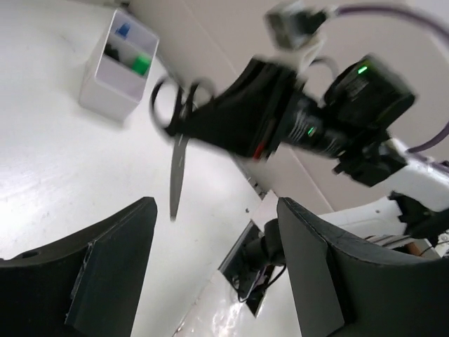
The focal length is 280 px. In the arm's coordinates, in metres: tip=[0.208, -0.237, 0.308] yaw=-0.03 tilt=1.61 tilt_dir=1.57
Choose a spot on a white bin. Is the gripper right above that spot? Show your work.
White bin: at (111, 93)
Where the gripper would land: (35, 316)
Offset right in the image ~ -0.041 m, ignoring height (the point only appears right of the landing spot because of the viewpoint)
Offset up in the image ~ 0.357 m
Image right, in the arm's axes = (cos(yaw), sin(yaw)) = (cos(-0.03), sin(-0.03)) = (1.000, -0.030)
Image up, in the arm's axes = (-sin(yaw), cos(yaw)) = (0.030, 1.000)
Move = offset right * image right + offset up * image up = -0.041 * (1.000, -0.030) + 0.357 * (0.030, 1.000) = (-0.030, 0.358) m
Target = tip + move = (0.208, -0.237) + (-0.030, 0.358) = (0.178, 0.121) m
Distance to move = sqrt((-0.030)**2 + 0.358**2) = 0.359 m
Lined up (within 0.02 m)? 0.359 >= 0.02, so no
